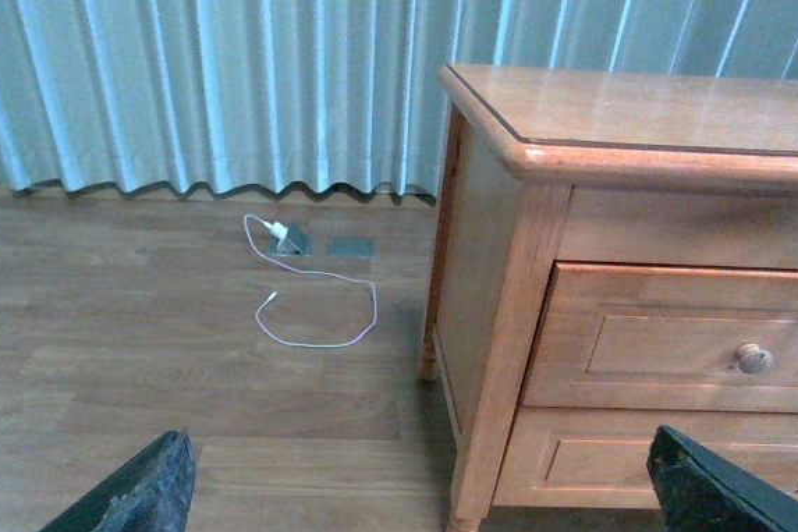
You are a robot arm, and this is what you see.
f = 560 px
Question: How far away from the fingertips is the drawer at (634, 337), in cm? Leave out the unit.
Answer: 44.5

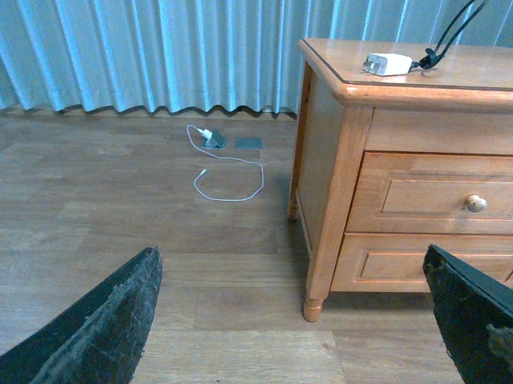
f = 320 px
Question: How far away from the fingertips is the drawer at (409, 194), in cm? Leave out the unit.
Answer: 44.3

